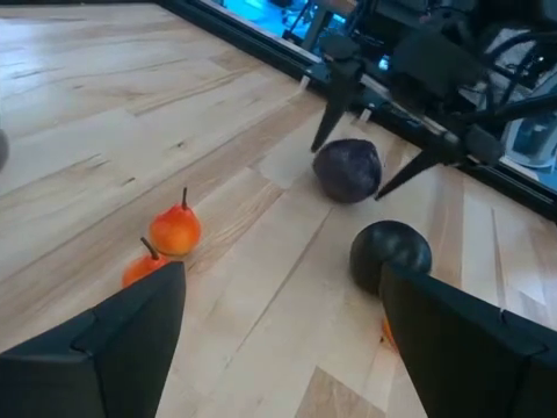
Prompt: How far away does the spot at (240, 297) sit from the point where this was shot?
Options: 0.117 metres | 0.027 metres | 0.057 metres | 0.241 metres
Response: 0.241 metres

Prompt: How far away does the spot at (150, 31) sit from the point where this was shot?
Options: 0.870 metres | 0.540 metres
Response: 0.540 metres

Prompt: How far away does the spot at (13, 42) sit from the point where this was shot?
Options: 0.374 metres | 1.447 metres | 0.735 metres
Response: 0.374 metres

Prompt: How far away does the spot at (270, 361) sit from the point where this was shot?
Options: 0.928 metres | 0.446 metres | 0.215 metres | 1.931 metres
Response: 0.215 metres

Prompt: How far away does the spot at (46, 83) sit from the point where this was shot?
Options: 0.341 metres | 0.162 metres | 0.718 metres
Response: 0.341 metres

